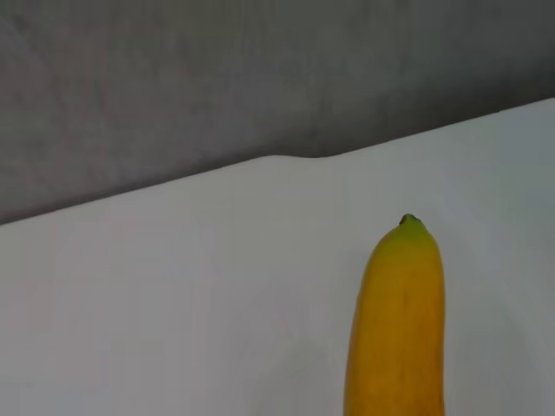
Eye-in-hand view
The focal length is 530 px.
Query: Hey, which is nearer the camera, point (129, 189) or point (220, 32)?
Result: point (220, 32)
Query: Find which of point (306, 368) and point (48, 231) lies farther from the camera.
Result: point (48, 231)
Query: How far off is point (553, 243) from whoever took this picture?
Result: 35.7 centimeters
